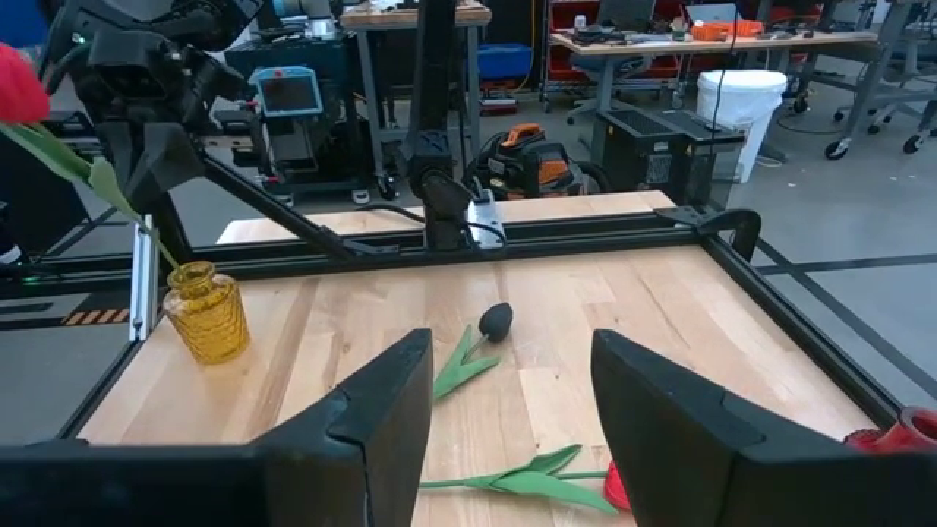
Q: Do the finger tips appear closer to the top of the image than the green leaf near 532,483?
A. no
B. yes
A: B. yes
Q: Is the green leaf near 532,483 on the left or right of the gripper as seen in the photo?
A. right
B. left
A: A. right
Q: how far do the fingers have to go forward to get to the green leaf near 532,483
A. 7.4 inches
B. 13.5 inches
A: A. 7.4 inches
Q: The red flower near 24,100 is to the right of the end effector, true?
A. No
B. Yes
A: A. No
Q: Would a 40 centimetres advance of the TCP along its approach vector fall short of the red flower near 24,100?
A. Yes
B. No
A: B. No
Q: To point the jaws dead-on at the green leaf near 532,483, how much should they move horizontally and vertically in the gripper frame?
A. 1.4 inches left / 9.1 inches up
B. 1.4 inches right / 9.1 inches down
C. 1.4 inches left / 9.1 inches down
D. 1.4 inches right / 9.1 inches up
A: B. 1.4 inches right / 9.1 inches down
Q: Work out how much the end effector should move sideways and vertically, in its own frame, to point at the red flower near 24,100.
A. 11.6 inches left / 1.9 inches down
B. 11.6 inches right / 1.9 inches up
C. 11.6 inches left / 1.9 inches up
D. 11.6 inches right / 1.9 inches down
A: C. 11.6 inches left / 1.9 inches up
